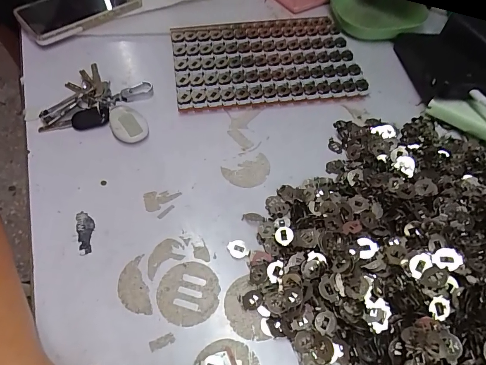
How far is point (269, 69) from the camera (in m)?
0.447
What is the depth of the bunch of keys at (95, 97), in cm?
40.5
